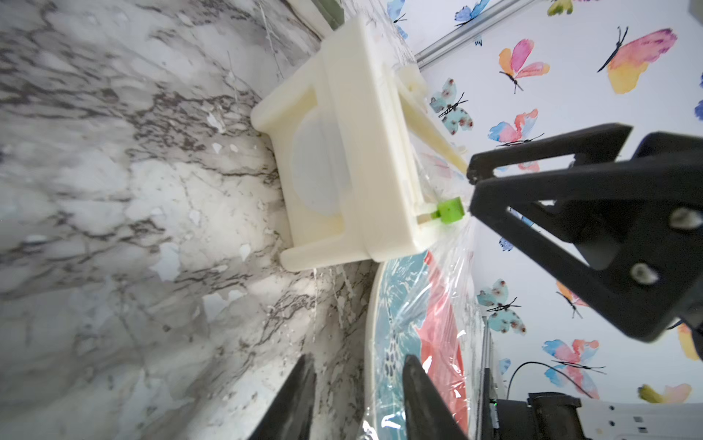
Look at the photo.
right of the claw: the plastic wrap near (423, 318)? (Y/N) Y
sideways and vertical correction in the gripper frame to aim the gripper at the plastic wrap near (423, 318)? right 6.7cm / down 9.7cm
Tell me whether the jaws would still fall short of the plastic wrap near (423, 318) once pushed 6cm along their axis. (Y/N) Y
